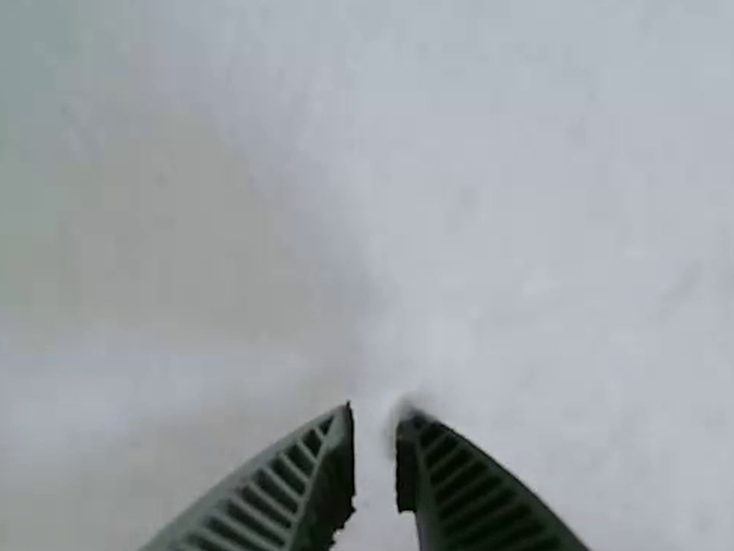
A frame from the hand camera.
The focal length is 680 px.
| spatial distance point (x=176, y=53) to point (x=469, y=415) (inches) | 4 |
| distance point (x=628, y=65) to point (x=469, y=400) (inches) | 3 |
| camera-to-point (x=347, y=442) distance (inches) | 5 |
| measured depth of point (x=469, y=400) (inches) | 6 |
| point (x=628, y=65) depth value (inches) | 6 |
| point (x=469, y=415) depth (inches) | 6 |
